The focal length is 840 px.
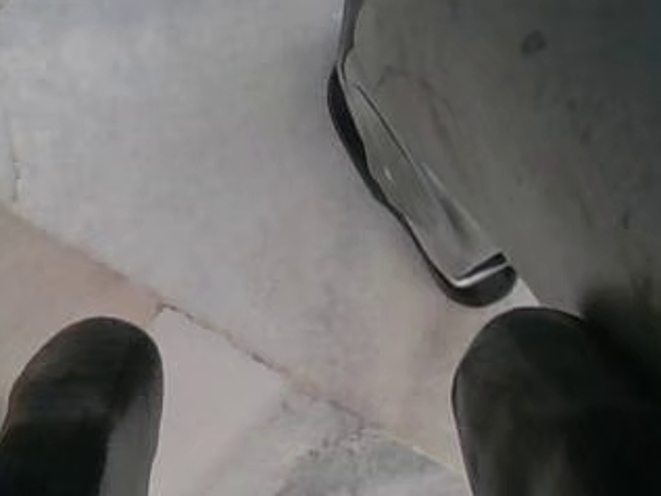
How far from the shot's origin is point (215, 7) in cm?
53.8

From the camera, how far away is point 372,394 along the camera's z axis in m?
0.594

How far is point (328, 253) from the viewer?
1.879 feet

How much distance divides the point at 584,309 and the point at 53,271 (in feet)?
1.700

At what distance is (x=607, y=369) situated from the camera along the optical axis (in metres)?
0.082

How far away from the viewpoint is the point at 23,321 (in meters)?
0.575

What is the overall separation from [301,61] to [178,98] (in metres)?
0.082

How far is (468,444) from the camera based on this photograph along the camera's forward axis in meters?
0.093

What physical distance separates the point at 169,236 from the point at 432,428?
9.08 inches

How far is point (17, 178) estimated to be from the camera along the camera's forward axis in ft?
1.819

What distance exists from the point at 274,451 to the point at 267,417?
0.027m

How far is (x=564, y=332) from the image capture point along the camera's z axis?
0.088 m

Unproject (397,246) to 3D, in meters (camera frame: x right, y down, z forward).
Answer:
(0.045, 0.001, 0.573)

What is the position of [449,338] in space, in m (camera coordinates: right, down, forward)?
(0.082, 0.065, 0.588)

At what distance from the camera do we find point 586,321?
9.6cm

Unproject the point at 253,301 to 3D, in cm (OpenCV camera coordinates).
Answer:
(-5.3, 3.8, 57.8)

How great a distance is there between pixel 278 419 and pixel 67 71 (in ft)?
0.912

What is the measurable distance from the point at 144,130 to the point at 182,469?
247 millimetres
